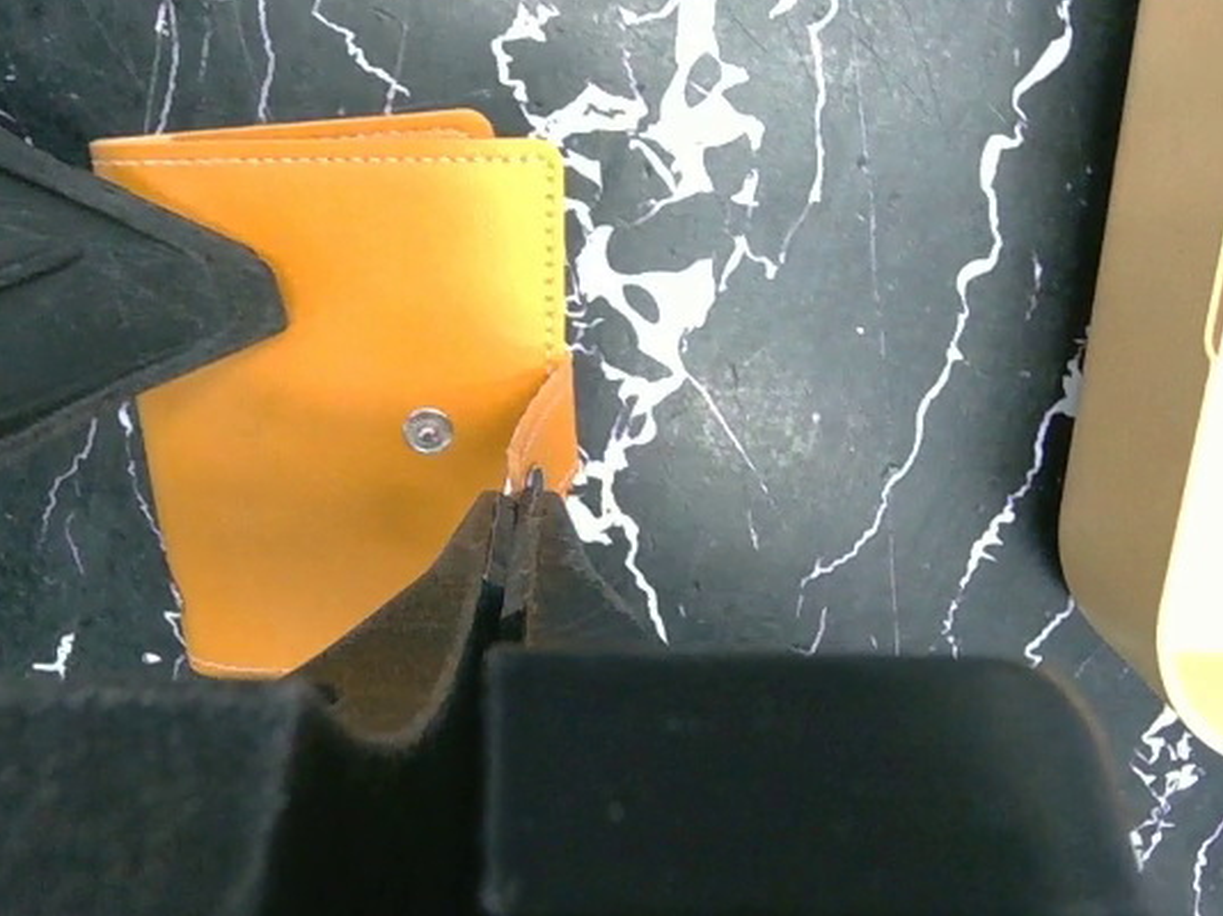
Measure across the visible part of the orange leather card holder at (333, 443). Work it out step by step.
Physical size ≈ 7.9 cm
Opposite edges: (139, 412), (568, 372)
Size in pixels = √((568 − 139)² + (412 − 372)²) = 431 px
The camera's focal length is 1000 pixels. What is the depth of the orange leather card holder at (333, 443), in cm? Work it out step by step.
Depth = focal length × physical size ÷ size in pixels = 1000 × 7.9 ÷ 431 = 18.3 cm
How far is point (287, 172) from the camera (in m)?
0.168
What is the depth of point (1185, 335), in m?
0.163
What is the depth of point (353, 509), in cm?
18.8
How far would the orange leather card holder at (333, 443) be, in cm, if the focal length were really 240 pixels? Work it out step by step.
Depth = focal length × physical size ÷ size in pixels = 240 × 7.9 ÷ 431 = 4.4 cm
